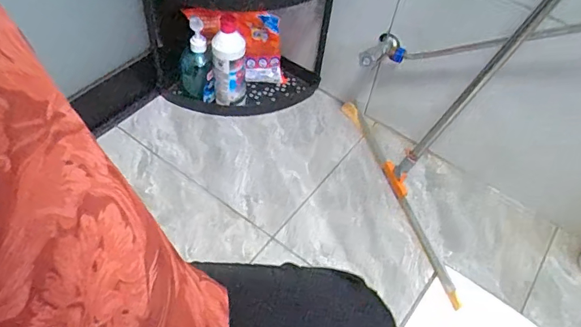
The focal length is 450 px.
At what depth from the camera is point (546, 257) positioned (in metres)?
0.797

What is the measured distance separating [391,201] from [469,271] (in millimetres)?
179

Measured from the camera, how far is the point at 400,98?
0.906 m

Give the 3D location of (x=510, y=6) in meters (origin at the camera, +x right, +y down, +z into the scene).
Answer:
(0.373, -0.266, 0.765)

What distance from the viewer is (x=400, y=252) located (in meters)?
0.773

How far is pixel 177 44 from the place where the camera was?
86.1cm

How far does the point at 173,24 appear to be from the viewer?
2.749ft

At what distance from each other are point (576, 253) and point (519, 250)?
0.302 ft

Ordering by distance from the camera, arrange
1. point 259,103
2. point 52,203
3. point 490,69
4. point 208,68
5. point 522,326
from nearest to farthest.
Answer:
point 52,203 < point 490,69 < point 522,326 < point 208,68 < point 259,103

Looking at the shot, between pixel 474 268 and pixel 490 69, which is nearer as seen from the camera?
pixel 490 69

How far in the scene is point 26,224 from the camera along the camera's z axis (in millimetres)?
140

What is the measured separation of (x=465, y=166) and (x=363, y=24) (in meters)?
0.372

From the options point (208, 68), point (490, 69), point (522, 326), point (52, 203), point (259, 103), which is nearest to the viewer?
point (52, 203)

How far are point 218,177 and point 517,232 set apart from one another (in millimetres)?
567

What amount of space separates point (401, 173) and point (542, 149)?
25.4cm

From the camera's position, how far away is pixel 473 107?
0.814 m

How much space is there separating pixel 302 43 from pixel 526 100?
1.402ft

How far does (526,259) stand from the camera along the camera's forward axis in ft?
2.613

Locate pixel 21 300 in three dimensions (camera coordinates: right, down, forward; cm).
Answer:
(-8.8, 4.5, 14.7)

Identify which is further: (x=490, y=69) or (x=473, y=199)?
(x=473, y=199)

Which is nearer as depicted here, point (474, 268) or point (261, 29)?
point (474, 268)

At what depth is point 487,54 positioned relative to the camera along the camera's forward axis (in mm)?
691

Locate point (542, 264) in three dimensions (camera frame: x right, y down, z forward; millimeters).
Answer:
(441, 177, 789)
